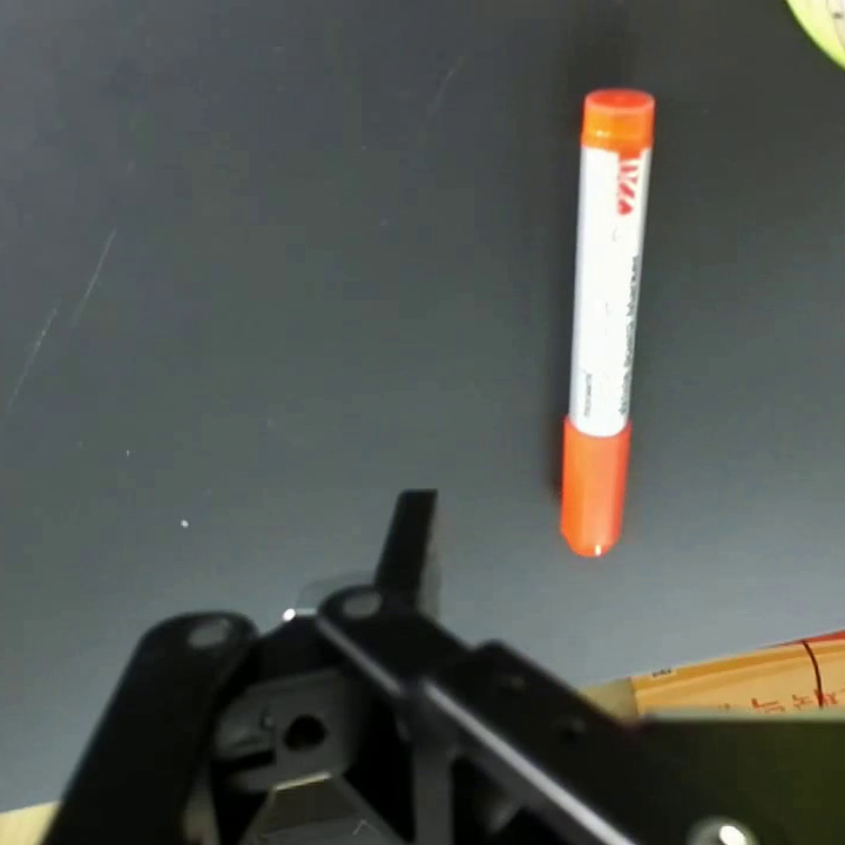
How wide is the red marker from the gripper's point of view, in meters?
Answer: 0.017
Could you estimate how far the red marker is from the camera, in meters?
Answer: 0.224
